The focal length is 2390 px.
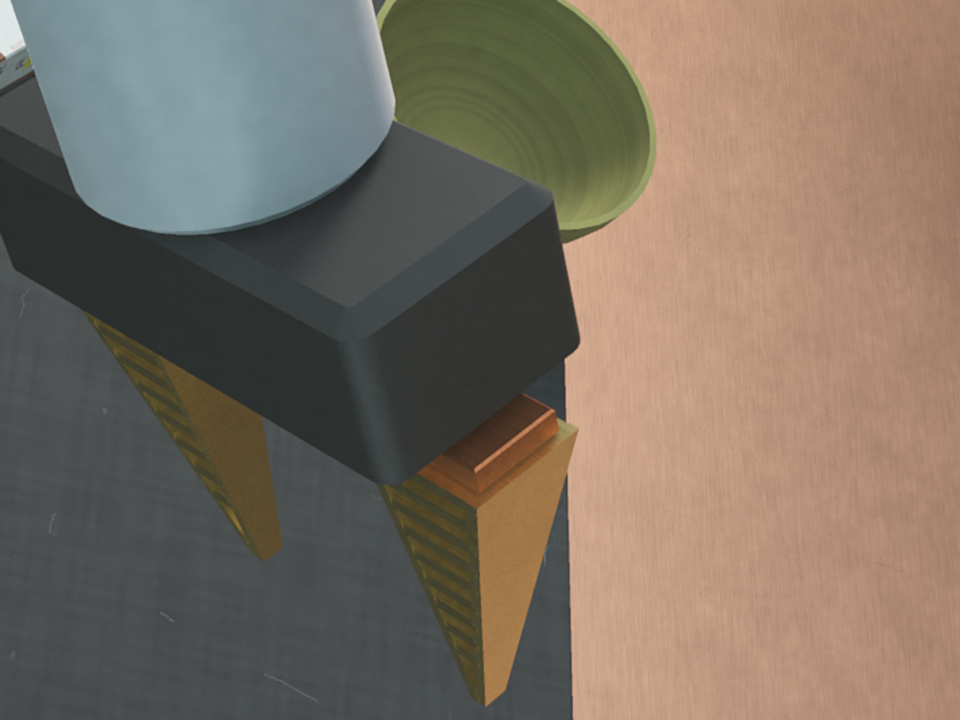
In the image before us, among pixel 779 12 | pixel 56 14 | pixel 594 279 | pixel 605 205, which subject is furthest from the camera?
pixel 779 12

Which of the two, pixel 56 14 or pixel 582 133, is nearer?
pixel 56 14

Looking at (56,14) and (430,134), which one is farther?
(430,134)

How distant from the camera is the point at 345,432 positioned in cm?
43.2

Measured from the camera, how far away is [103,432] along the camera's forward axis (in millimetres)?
835

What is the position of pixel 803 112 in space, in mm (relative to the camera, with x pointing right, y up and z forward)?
(276, 211, 2044)

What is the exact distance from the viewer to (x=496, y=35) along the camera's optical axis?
3.239 ft

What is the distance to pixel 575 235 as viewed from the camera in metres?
0.923

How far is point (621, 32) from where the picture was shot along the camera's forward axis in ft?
6.537

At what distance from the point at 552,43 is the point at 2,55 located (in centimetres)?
23.9

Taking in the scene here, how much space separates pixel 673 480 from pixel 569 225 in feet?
2.856

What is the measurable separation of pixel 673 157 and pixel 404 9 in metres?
1.008

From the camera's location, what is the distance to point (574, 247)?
1.843m

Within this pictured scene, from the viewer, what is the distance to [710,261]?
6.238ft

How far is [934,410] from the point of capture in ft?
6.327

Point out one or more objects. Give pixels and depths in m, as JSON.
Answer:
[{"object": "bowl", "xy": [526, 98], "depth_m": 0.995}]

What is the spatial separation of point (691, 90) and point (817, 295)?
0.206 metres

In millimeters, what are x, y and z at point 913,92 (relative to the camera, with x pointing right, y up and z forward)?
(385, 237, 2124)
